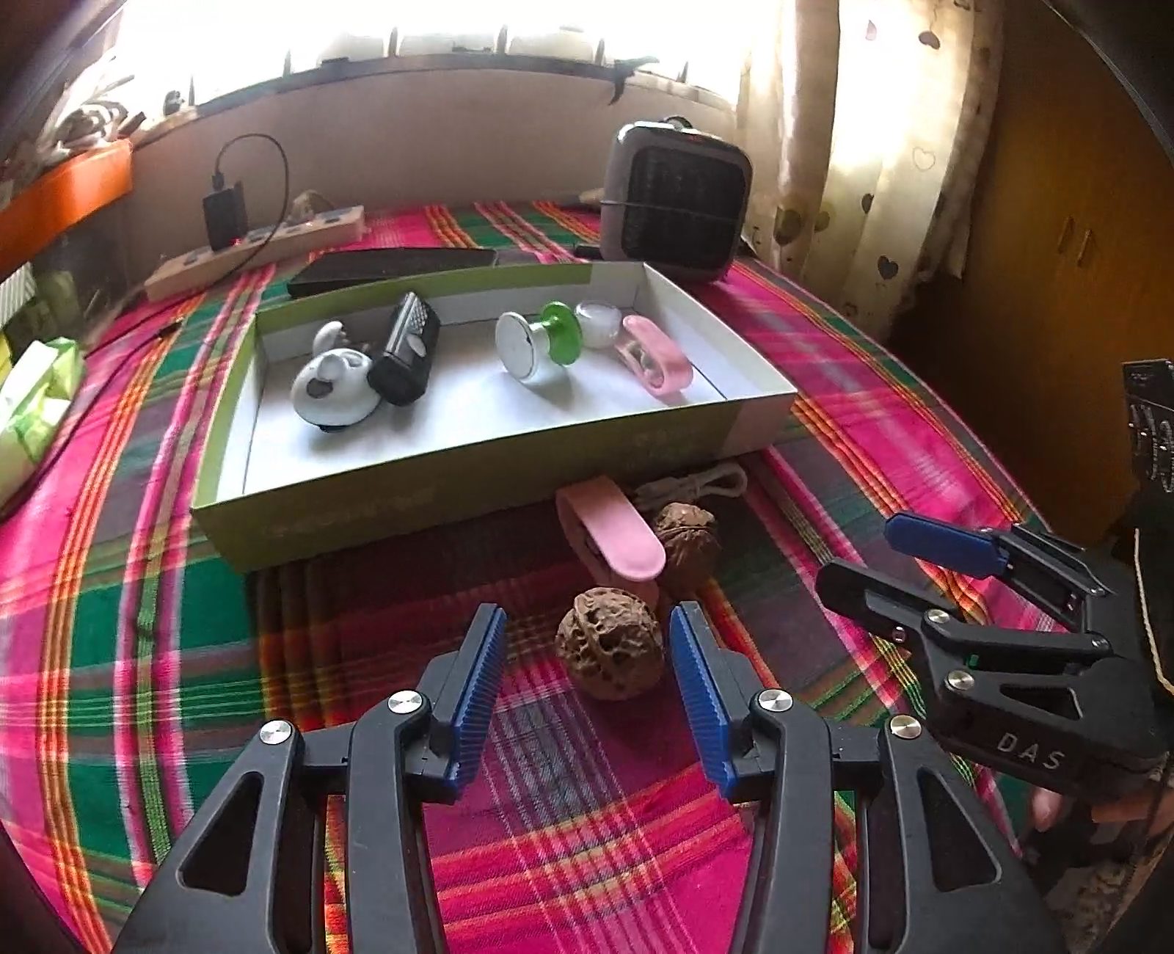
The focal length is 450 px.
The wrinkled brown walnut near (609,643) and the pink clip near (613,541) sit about 3.3 centimetres from each other.
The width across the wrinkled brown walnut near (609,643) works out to 2.7 centimetres.
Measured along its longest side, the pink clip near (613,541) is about 4.7 centimetres.
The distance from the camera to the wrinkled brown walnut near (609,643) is 11.2 centimetres.
